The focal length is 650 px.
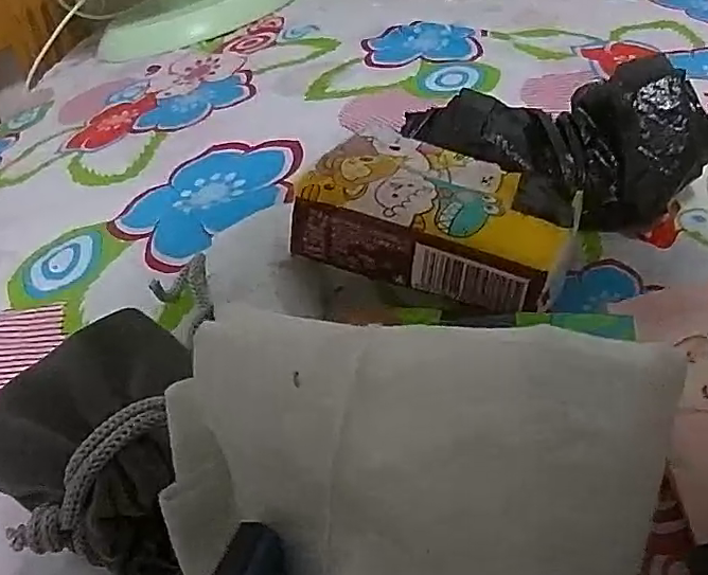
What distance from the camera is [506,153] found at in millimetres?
205

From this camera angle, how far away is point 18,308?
0.23m

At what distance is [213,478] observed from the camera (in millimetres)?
111

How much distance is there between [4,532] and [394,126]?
0.725 feet

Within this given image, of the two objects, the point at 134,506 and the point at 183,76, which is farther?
the point at 183,76

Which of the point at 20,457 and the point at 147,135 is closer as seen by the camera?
the point at 20,457

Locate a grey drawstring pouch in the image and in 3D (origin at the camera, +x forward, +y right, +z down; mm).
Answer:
(78, 428), at (129, -60, 28)

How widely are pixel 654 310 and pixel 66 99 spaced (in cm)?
42.6

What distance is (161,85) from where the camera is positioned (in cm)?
40.3

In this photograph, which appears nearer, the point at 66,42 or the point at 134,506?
the point at 134,506

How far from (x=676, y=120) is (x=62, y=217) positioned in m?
0.26

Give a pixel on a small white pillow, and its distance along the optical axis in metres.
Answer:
(430, 514), 0.089 metres

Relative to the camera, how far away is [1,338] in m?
0.22

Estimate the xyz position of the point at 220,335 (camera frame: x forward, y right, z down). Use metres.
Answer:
(0.110, -0.023, 0.008)

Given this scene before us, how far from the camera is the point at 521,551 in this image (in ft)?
0.27

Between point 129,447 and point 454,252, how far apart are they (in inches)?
3.52

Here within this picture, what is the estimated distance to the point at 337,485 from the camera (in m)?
0.10

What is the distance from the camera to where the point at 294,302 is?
0.18 metres

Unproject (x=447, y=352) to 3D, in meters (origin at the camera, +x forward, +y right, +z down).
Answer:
(0.094, 0.014, 0.009)
